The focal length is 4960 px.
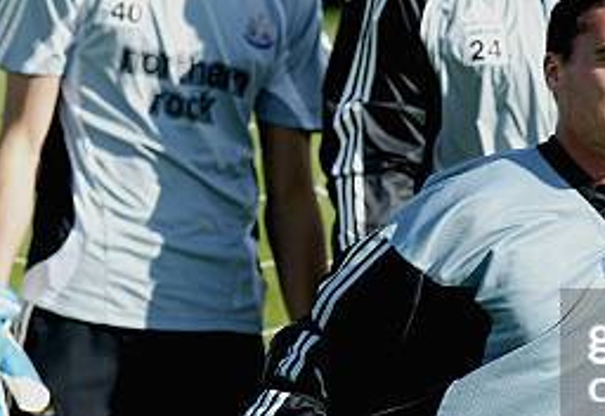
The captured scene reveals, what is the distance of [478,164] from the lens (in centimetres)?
791

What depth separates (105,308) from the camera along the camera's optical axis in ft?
31.3

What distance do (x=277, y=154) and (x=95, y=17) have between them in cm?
64

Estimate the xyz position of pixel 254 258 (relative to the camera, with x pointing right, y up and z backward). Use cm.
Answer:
(-10, -10, -980)

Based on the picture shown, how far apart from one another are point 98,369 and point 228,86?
63cm

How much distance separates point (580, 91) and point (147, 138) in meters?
1.96

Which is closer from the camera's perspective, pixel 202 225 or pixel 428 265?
pixel 428 265

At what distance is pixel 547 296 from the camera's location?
770 centimetres

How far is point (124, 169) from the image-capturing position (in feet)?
31.5

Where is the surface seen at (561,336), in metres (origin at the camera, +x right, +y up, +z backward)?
(0.40, -0.20, -7.71)

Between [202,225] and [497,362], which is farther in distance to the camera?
[202,225]

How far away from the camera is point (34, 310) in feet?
31.6

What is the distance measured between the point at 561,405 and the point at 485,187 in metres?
0.36

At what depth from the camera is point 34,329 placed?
378 inches

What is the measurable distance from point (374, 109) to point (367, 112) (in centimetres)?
2

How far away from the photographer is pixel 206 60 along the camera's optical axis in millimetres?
9656

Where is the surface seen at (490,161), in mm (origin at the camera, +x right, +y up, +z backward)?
(298, 73, -7878)

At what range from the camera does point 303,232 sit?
10105 millimetres

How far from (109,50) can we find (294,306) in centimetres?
88

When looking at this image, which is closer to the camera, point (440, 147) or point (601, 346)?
point (601, 346)

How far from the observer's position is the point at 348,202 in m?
9.50
